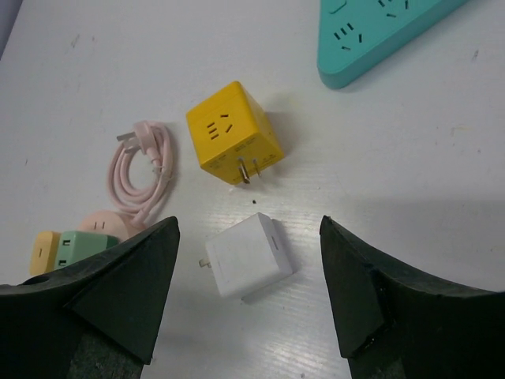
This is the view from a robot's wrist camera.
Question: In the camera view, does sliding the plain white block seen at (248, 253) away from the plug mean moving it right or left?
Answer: Right

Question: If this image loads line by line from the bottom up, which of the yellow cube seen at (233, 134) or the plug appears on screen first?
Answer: The plug

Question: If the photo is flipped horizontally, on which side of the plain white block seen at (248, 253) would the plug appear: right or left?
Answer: Right

